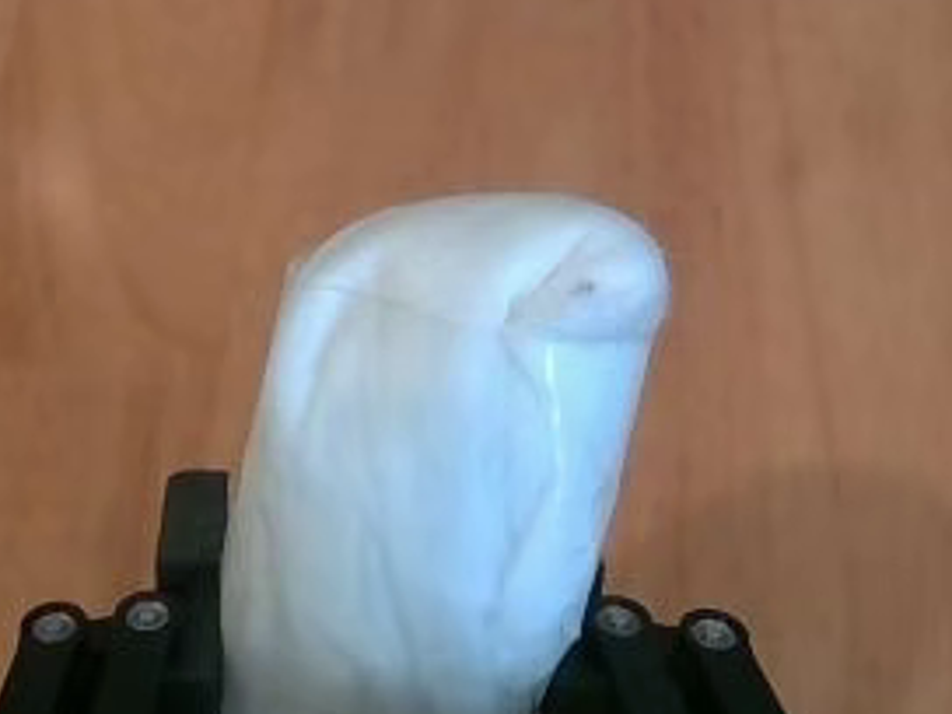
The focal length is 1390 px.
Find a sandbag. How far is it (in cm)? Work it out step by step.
Pixel: (439, 414)
Edge pixels: (243, 457), (607, 543)
Span in pixels = √((607 - 243)² + (543 - 457)²) = 374 px
Actual span ≈ 3.8 cm
Distance from the camera = focal length × actual span / span in pixels = 1390 × 3.8 / 374 = 14.1 cm
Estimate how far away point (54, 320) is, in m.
0.30
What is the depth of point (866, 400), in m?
0.22
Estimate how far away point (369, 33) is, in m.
0.31
